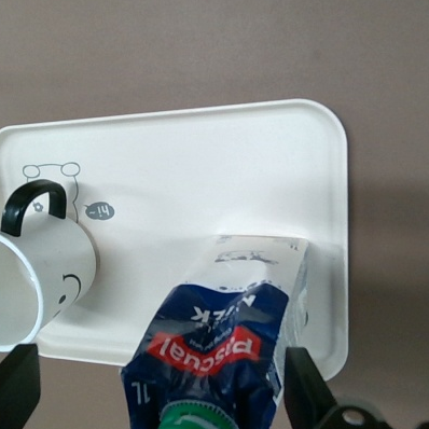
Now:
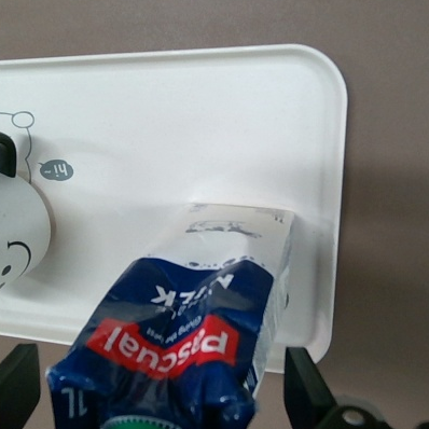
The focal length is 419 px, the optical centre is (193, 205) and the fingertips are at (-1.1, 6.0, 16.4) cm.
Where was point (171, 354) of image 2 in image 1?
[209, 358]
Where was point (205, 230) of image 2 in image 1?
[231, 259]
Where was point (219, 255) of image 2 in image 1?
[243, 280]
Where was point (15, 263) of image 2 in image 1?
[69, 293]
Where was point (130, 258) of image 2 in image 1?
[169, 285]
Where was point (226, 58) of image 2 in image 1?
[242, 112]
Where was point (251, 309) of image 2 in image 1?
[270, 322]
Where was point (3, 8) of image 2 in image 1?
[53, 78]
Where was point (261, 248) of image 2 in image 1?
[278, 273]
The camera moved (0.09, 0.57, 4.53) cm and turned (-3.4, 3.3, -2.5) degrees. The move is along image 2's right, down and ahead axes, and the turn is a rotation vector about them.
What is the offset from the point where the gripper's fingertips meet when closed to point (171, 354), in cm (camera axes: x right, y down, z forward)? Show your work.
Match in image 1: (209, 358)
Lens distortion: small
Without the rotation = (209, 358) rotated by (3.4, -3.3, 2.5) degrees = (179, 330)
Shift in y = 330 - 354 = -24 px
Pixels from centre = 330 - 205 = 125 px
Depth = (focal length * move down - pixels from centre * move ahead) / shift = (419 * 0.57 - 125 * 4.53) / (-24) = (238.83 - 566.25) / (-24) = -327.42 / (-24) = 13.6 cm
Right of the camera = (x - centre x) * depth / focal length = (171 - 193) * 13.6 / 419 = -0.7 cm
Down from the camera = (y - centre y) * depth / focal length = (354 - 205) * 13.6 / 419 = 4.8 cm
Offset = (right, down, depth) - fingertips = (-0.7, 4.8, 13.6) - (-1.1, 6.0, 16.4) = (0.4, -1.2, -2.8) cm
Between the fingers? maybe
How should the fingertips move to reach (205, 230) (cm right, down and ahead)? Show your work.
Match in image 1: (231, 259)
Lens distortion: small
Without the rotation = (231, 259) rotated by (3.4, -3.3, 2.5) degrees = (205, 235)
Shift in y = 235 - 230 = 5 px, too small to triangulate
Depth by eye ≈ 21.7 cm
Right of the camera = (x - centre x) * depth / focal length = (205 - 193) * 21.7 / 419 = 0.6 cm
Down from the camera = (y - centre y) * depth / focal length = (230 - 205) * 21.7 / 419 = 1.3 cm
Offset = (right, down, depth) - fingertips = (0.6, 1.3, 21.7) - (-1.1, 6.0, 16.4) = (1.7, -4.7, 5.3) cm
Between the fingers? no
